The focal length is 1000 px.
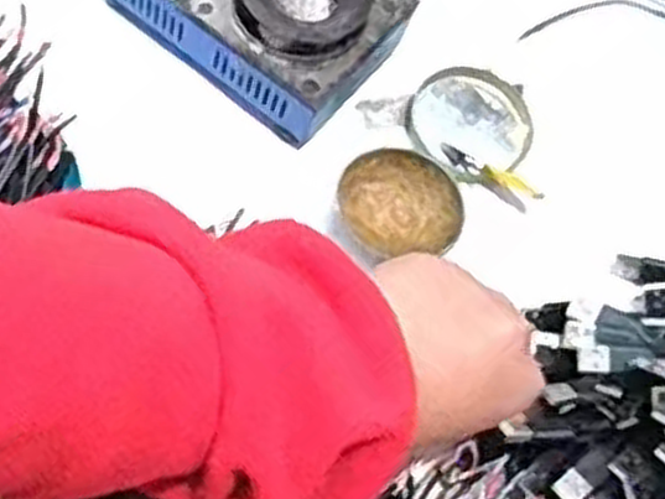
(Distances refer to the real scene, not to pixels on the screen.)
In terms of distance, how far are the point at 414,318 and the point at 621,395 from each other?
11.9cm

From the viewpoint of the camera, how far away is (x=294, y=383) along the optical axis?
312 millimetres

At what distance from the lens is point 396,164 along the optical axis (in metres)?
0.508

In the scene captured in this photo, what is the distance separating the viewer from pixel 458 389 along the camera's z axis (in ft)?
1.313

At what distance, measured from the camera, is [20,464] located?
29.2 centimetres

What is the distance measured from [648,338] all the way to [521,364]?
9.0 centimetres

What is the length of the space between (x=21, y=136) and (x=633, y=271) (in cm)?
31.4

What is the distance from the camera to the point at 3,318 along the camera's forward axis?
0.865 ft

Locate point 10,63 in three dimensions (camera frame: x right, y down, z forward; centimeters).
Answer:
(-15.8, -9.1, 46.9)

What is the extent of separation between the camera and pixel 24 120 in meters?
0.468

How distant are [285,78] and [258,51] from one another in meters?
0.020

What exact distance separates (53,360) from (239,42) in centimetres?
26.8

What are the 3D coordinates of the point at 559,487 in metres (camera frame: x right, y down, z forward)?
(0.094, 0.100, 0.447)

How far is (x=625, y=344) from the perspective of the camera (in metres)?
0.473

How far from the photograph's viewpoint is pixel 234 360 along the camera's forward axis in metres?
0.308

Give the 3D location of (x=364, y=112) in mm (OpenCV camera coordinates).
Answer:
(17, -76, 554)

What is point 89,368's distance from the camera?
278mm

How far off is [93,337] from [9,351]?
0.028 m
